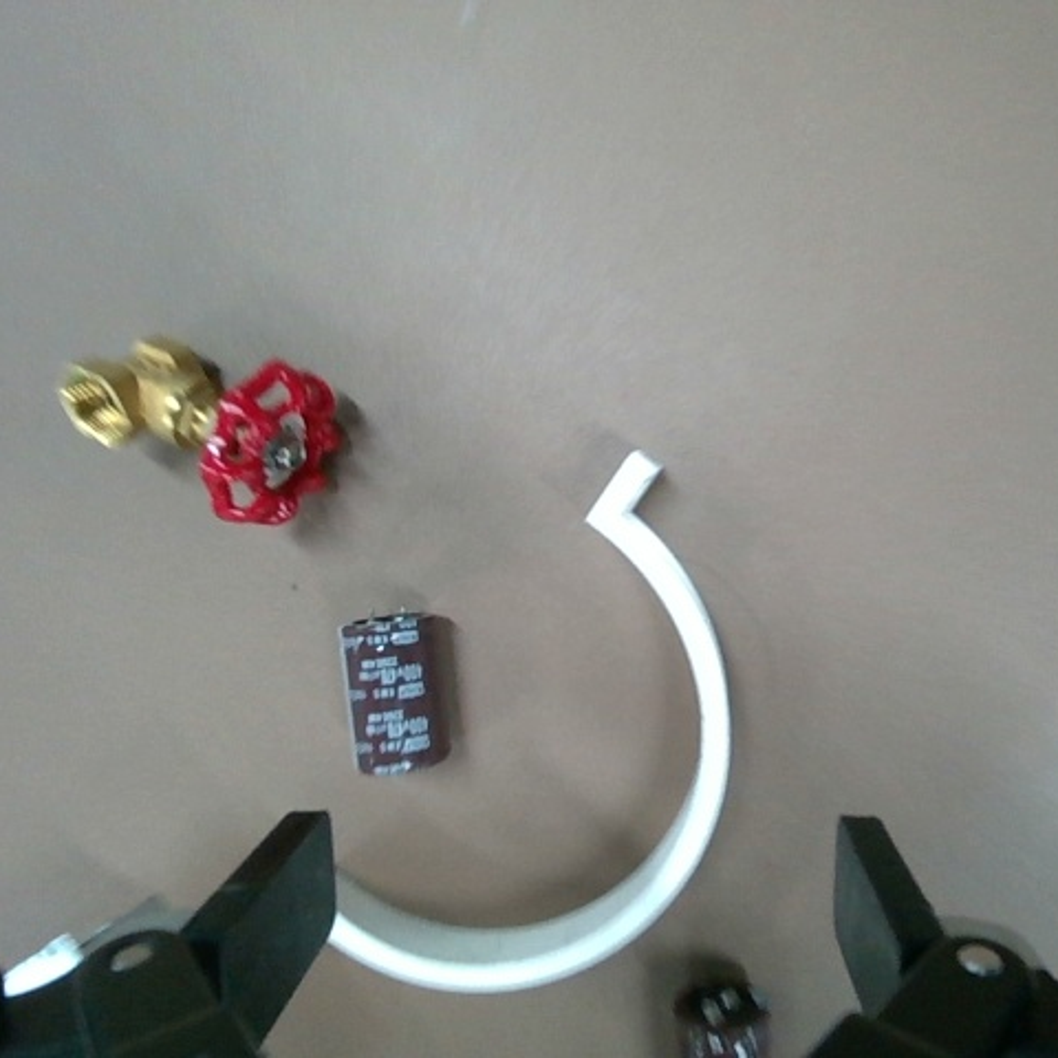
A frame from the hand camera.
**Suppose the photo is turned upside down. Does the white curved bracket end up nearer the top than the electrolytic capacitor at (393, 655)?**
Yes.

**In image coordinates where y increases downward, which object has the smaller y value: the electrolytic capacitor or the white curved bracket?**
The electrolytic capacitor.

